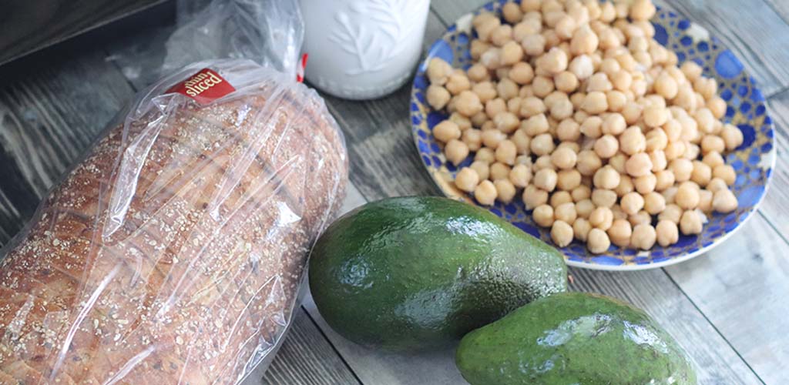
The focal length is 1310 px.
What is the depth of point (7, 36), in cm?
68.8
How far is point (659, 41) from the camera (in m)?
0.82
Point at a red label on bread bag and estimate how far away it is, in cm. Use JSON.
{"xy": [203, 87], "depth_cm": 63.8}
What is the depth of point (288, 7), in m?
0.72
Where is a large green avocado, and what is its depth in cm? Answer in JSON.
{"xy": [425, 272], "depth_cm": 61.8}
